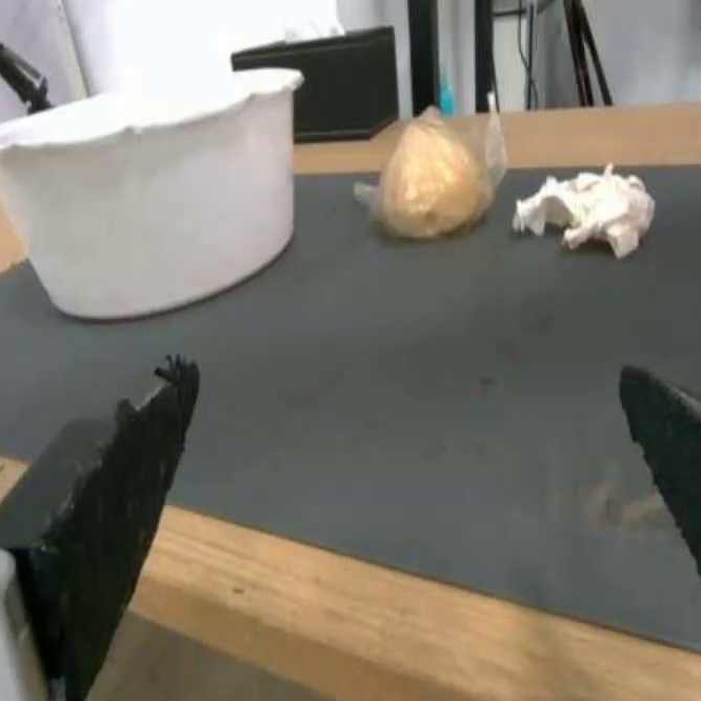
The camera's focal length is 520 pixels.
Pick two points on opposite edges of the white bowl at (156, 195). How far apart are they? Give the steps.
True size ≈ 18.8 cm
Endpoints: (15, 231), (291, 162)
Apparent size = √((291 − 15)² + (231 − 162)²) = 284 px
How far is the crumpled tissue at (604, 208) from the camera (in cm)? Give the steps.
True size ≈ 8.0 cm
Endpoints: (530, 195), (653, 218)
Apparent size = √((653 − 530)² + (218 − 195)²) = 125 px
Distance from the camera = focal length × true size / apparent size = 520 × 8.0 / 125 = 33.3 cm
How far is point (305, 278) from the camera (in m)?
0.377
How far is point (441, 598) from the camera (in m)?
0.173
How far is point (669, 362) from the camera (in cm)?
24.8
